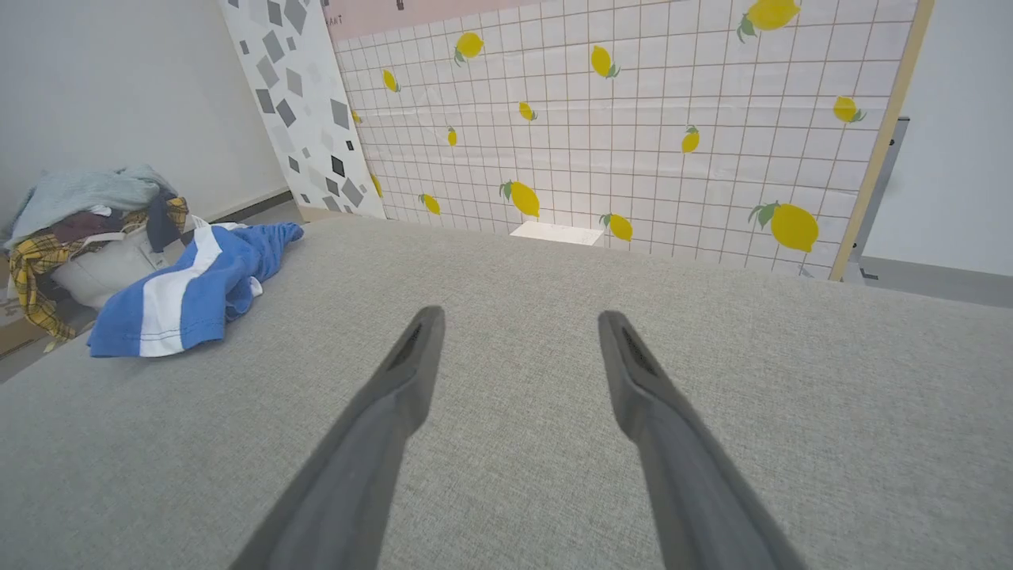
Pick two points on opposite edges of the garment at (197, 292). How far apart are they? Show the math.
Actual size ≈ 22.7 cm
Endpoints: (119, 356), (284, 223)
Size in the image = √((284 - 119)² + (356 - 223)²) = 212 px
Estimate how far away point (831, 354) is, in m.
0.24
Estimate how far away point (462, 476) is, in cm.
20.4
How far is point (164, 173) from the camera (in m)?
1.56
